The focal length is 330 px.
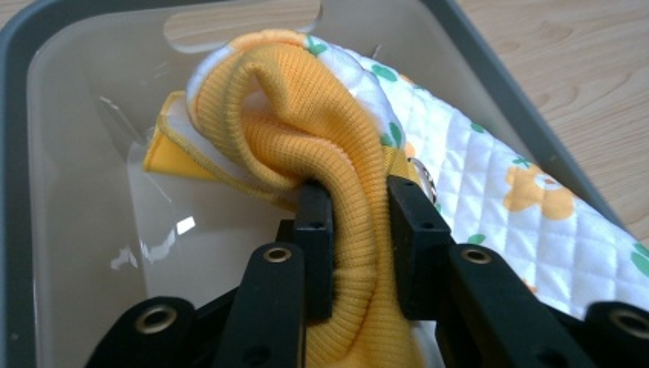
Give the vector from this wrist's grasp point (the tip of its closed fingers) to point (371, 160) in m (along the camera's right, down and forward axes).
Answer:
(0.004, -0.014, -0.017)

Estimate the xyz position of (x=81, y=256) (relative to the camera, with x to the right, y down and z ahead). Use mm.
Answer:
(-92, 27, 125)

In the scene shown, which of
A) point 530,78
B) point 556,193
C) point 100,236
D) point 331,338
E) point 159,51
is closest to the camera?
point 331,338

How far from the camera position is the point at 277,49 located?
0.294 ft

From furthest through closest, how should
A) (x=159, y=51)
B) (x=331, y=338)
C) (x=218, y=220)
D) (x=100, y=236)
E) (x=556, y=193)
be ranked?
(x=218, y=220)
(x=159, y=51)
(x=100, y=236)
(x=556, y=193)
(x=331, y=338)

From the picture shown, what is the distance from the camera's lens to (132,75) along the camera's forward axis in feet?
0.556

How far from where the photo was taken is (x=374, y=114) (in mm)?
107

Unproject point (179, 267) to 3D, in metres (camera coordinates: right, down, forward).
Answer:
(-0.076, 0.044, 0.175)

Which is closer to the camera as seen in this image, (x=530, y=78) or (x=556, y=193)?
(x=556, y=193)

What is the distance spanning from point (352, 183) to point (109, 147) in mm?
150

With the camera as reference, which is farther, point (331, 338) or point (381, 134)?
point (381, 134)

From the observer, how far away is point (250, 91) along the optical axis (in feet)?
0.300

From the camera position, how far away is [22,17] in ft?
0.406

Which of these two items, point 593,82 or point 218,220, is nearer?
point 218,220

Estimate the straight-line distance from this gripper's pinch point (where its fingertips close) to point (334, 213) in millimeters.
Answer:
22

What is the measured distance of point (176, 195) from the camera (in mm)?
190

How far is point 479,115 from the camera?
161 millimetres

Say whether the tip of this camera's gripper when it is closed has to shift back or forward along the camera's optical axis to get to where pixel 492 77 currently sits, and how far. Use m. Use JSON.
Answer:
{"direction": "forward", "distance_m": 0.037}

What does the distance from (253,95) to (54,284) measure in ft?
0.291

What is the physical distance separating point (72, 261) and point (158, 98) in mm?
103

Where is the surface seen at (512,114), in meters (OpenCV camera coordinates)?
(0.082, -0.031, 0.146)

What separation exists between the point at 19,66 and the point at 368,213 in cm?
13.8

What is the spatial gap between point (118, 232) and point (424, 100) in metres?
0.158

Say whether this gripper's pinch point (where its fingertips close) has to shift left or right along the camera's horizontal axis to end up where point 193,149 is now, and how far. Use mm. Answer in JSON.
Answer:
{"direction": "left", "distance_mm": 51}

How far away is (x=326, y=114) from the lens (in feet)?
0.309

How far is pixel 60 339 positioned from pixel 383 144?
117 mm

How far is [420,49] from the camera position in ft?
0.612
